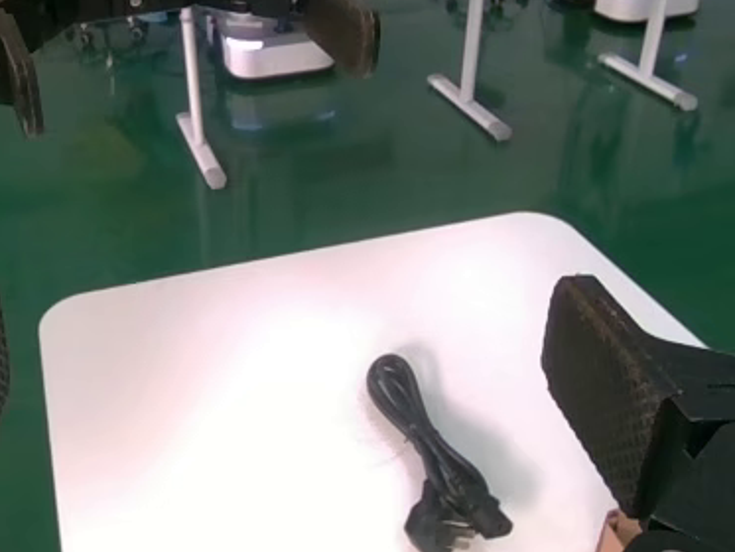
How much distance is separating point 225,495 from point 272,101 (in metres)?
2.548

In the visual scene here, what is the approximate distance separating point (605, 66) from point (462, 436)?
2.928 m

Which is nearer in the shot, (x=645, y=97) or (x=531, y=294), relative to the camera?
(x=531, y=294)

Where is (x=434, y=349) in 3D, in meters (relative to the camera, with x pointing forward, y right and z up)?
(0.801, 0.057, -0.067)

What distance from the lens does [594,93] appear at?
125.45 inches

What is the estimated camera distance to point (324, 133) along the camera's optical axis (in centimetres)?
288.3

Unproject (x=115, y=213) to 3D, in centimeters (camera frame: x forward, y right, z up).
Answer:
(242.5, -73.6, 18.1)

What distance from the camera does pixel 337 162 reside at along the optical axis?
2.722m

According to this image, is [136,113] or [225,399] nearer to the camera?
[225,399]

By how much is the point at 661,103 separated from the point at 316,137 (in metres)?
1.201

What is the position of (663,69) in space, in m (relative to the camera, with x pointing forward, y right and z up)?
(3.373, 1.067, 0.761)

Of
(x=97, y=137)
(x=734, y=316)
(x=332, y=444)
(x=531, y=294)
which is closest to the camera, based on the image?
(x=332, y=444)

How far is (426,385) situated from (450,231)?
249 mm

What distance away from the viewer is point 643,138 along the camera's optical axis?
2.913 metres

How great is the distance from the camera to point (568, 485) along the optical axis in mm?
684

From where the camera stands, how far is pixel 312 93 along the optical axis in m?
3.126

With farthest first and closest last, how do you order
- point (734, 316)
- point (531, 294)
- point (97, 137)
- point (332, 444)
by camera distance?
point (97, 137) > point (734, 316) > point (531, 294) > point (332, 444)

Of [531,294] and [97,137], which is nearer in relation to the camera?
[531,294]

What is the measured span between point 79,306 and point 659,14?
292.7cm

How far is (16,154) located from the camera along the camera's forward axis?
8.821 feet

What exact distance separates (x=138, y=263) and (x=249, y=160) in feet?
2.052

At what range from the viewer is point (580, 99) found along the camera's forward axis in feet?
10.309

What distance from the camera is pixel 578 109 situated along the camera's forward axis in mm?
3083
